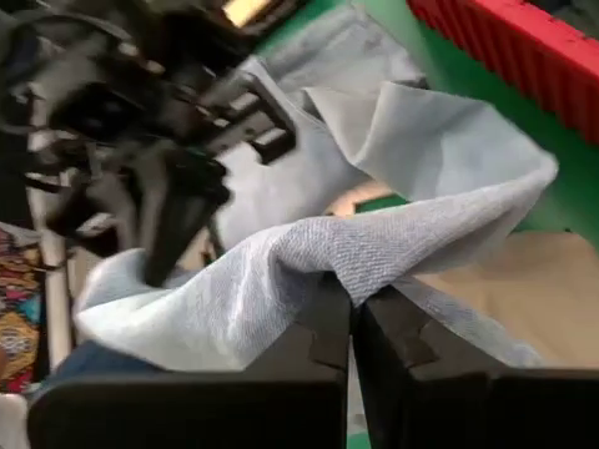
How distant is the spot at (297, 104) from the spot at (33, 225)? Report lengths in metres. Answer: approx 3.246 m
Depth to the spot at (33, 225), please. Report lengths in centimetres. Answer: Approximately 313.6 cm.
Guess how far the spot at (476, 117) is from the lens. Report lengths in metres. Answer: Close to 0.469 m.
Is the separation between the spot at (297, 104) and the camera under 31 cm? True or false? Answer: false
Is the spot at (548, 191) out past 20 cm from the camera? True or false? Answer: true
